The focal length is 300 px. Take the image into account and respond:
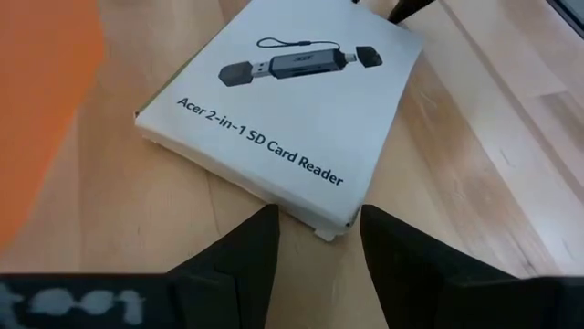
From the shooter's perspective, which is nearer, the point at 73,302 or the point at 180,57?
the point at 73,302

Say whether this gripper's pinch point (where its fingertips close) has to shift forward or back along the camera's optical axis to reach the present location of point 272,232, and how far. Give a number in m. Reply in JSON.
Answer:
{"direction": "back", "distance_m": 0.020}

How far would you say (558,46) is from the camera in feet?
0.64

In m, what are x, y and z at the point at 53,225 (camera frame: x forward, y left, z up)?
(0.096, 0.079, -0.019)

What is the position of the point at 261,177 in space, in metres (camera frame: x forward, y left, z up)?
(0.105, 0.012, -0.004)

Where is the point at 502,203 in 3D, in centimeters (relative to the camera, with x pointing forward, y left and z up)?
(13.3, -9.4, -1.6)

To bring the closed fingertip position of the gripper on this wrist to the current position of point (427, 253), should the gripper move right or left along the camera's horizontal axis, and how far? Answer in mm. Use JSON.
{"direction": "right", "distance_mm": 21}

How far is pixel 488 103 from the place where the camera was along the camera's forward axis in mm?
159

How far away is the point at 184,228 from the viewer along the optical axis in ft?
0.34

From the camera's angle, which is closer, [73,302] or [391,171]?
[73,302]

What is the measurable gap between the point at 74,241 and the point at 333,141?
9.6cm

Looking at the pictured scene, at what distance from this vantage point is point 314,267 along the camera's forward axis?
0.347ft

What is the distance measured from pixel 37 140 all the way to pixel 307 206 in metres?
0.10

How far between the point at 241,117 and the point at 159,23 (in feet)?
0.23

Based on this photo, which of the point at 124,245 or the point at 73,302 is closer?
the point at 73,302

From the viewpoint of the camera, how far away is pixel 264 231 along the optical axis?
3.20 inches

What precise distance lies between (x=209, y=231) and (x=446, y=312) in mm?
76

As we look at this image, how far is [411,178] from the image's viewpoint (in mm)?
129

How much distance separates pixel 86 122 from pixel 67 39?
45mm

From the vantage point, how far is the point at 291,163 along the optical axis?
0.359ft

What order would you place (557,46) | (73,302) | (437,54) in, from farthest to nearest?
1. (557,46)
2. (437,54)
3. (73,302)

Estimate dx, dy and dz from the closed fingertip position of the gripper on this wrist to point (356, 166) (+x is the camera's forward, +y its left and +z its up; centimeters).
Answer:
(0.5, -1.4, 1.9)

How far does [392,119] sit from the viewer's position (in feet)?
0.46

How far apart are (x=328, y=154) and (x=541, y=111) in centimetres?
13.9

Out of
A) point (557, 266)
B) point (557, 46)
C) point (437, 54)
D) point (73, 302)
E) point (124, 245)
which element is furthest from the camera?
point (557, 46)

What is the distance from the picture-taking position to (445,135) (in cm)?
14.4

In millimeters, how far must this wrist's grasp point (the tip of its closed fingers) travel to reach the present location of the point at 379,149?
37
